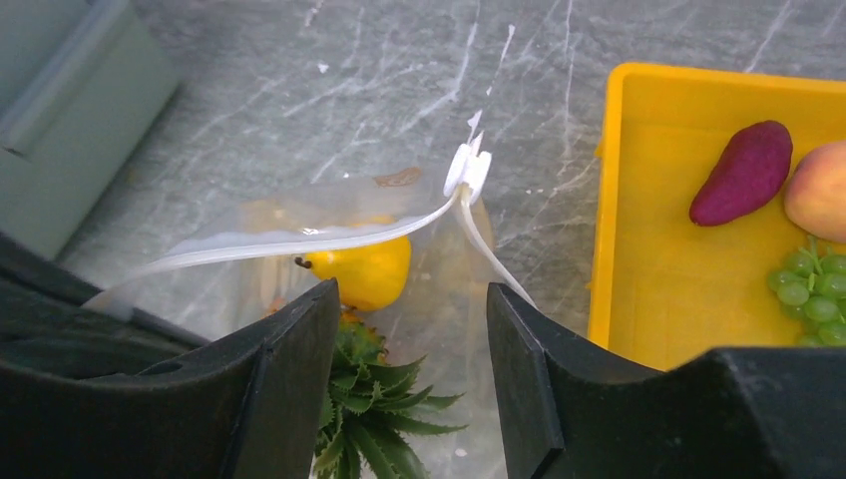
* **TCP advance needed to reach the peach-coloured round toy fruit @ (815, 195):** 15 cm
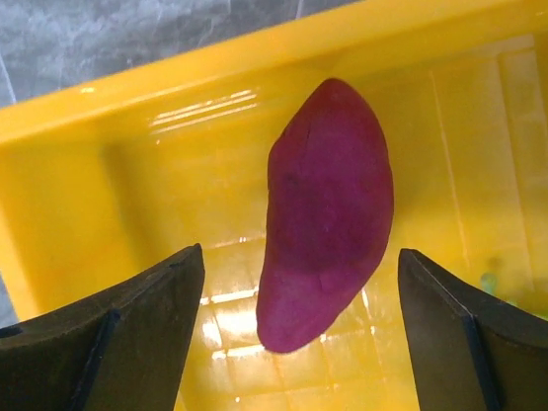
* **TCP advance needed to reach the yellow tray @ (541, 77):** 7 cm
